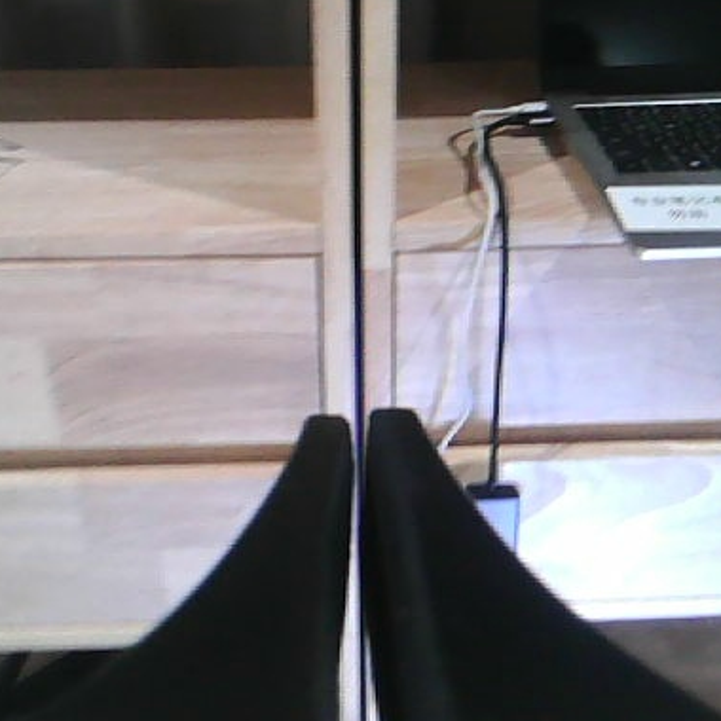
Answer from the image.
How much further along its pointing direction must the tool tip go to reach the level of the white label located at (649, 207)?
38.8 centimeters
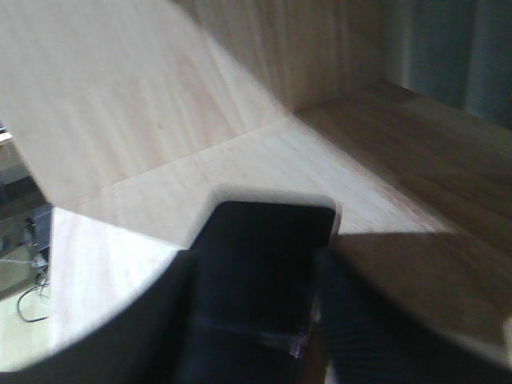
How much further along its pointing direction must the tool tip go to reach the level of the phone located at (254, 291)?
6.8 centimeters
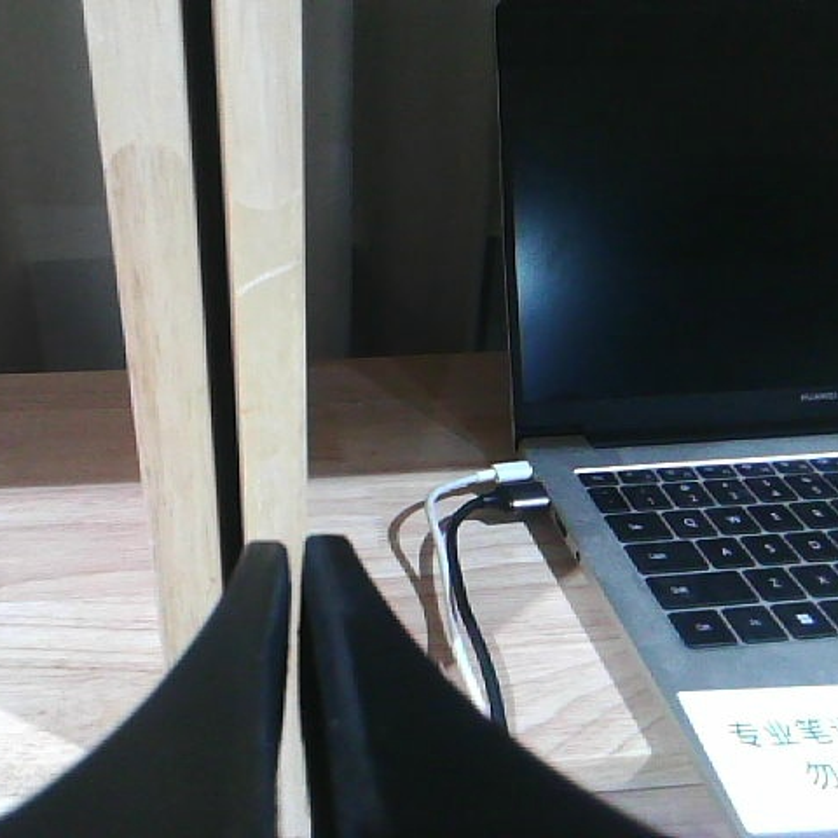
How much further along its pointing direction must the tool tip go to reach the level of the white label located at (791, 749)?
10.5 centimeters
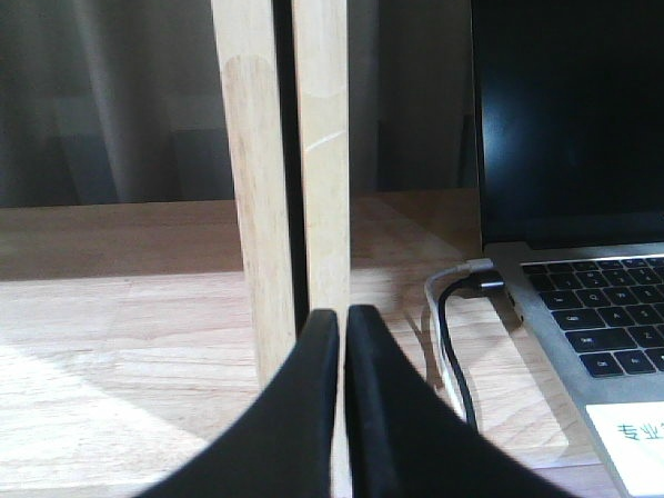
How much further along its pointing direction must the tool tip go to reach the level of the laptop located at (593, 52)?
32.4 centimeters
